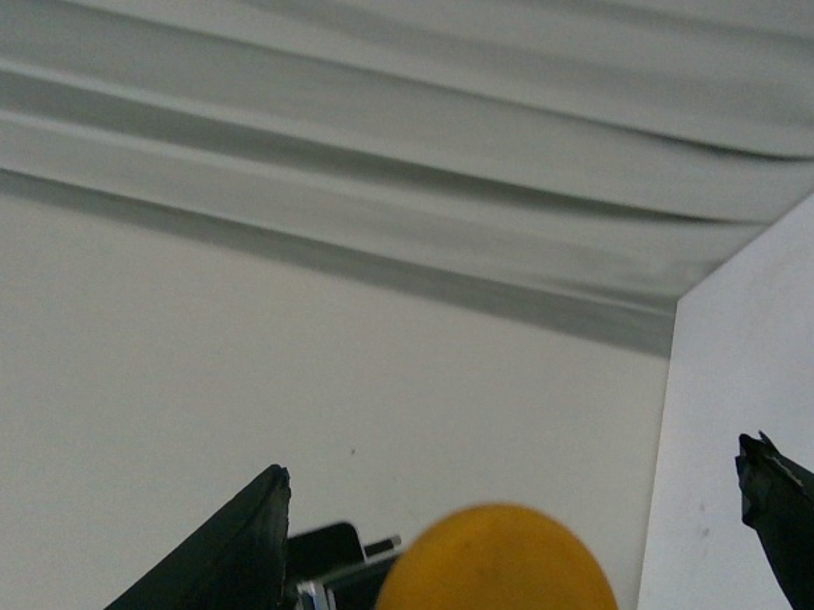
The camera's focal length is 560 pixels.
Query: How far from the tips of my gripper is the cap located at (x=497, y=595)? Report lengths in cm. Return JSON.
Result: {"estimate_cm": 2.4}
